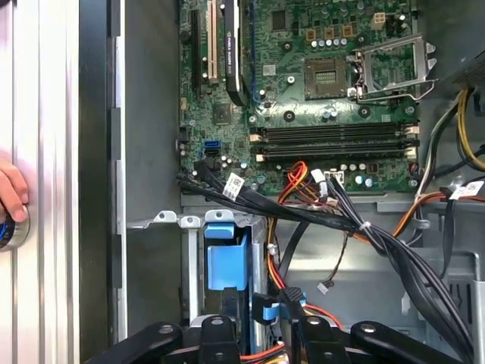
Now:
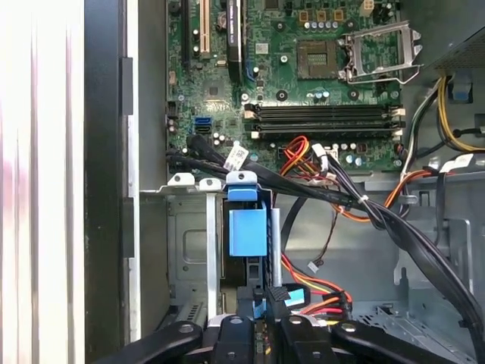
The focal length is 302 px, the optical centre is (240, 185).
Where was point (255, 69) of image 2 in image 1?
[261, 92]
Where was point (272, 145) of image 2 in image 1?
[278, 167]
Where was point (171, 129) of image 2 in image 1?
[182, 153]
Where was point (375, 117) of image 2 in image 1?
[387, 135]
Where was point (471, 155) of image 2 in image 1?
[482, 183]
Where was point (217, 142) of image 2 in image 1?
[224, 164]
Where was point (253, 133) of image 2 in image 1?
[258, 157]
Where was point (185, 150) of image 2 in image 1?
[195, 173]
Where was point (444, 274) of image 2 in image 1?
[442, 313]
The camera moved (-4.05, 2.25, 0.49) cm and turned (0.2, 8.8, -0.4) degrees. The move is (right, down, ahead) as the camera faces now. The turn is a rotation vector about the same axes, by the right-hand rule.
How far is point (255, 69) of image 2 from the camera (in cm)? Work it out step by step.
Same point in image 1: (261, 92)
Lens distortion: small
Corrected for the turn = (261, 92) rotated by (-0.2, -8.8, 0.4) degrees = (215, 93)
Disparity in x = 215 − 255 = -40 px
Pixels from centre = 215 − 240 = -25 px
Depth = (focal length × move right − pixels from centre × move ahead) ÷ disparity = (302 × (-4.05) − (-25) × 0.49) ÷ (-40) = (-1223.1 − (-12.25)) ÷ (-40) = -1210.85 ÷ (-40) = 30.3 cm
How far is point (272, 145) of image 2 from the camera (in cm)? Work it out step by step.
Same point in image 1: (278, 167)
Lens distortion: small
Corrected for the turn = (278, 167) rotated by (-0.2, -8.8, 0.4) degrees = (232, 168)
Disparity in x = 232 − 272 = -40 px
Pixels from centre = 232 − 240 = -8 px
Depth = (focal length × move right − pixels from centre × move ahead) ÷ disparity = (302 × (-4.05) − (-8) × 0.49) ÷ (-40) = (-1223.1 − (-3.92)) ÷ (-40) = -1219.18 ÷ (-40) = 30.5 cm
